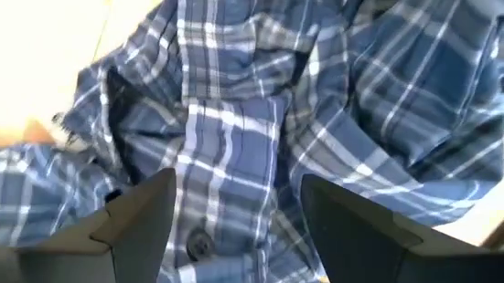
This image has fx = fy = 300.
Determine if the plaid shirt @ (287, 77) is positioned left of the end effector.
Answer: No.
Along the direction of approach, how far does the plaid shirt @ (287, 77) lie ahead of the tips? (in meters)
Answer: About 0.095 meters, forward only.
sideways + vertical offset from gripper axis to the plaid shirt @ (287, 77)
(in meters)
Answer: Shift 0.038 meters right and 0.028 meters up.
